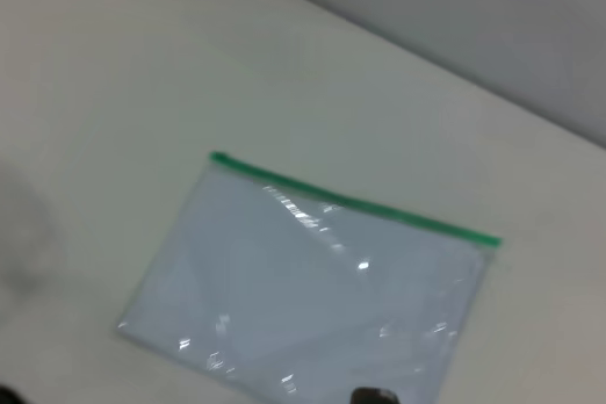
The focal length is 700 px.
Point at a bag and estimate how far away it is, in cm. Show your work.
Location: (311, 290)
Edge pixels: (169, 233), (452, 350)
Span in the image = sqrt((452 - 169)**2 + (350 - 233)**2) = 306 px
True span ~ 31.3 cm
Depth = focal length * true span / span in the image = 700 * 31.3 / 306 = 71.6 cm
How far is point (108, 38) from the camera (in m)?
0.905
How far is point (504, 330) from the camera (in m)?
0.653
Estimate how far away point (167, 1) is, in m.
0.916
